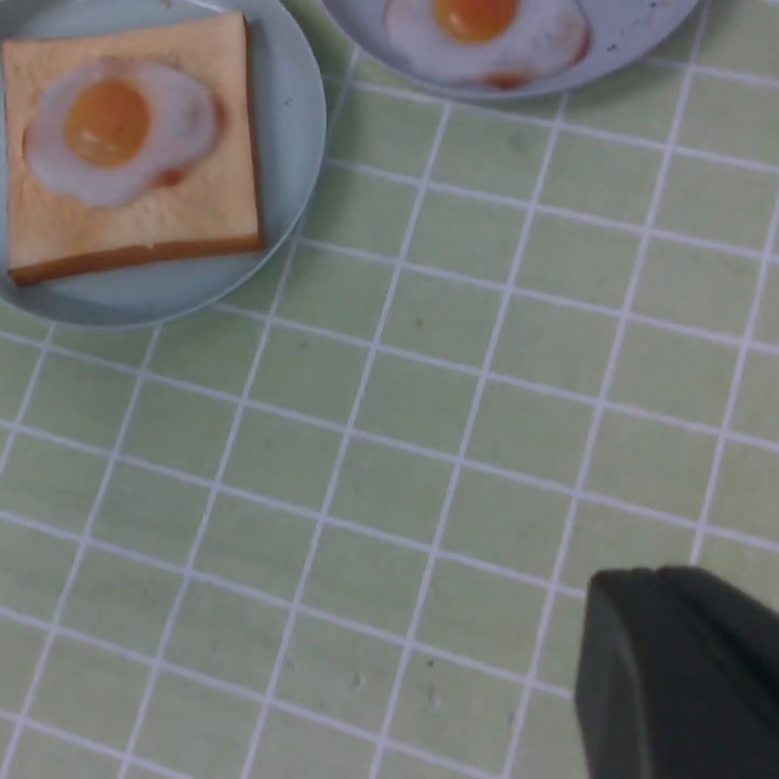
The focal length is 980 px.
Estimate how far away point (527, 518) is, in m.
0.400
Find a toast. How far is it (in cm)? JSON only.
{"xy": [194, 214], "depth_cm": 42.8}
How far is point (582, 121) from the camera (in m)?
0.433
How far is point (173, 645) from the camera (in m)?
0.409
